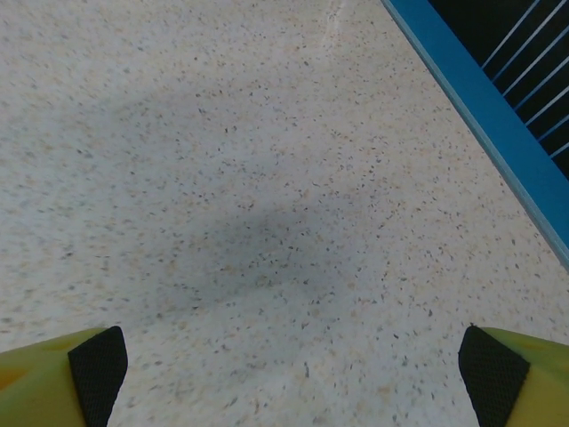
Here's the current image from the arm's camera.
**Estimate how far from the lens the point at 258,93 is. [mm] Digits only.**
276

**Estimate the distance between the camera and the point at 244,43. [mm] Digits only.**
299

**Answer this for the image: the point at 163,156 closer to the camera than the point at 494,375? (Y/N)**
N

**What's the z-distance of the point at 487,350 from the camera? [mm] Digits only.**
81

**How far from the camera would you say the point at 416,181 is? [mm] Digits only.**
261

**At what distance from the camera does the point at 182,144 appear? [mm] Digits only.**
245

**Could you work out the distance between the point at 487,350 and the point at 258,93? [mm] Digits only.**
243

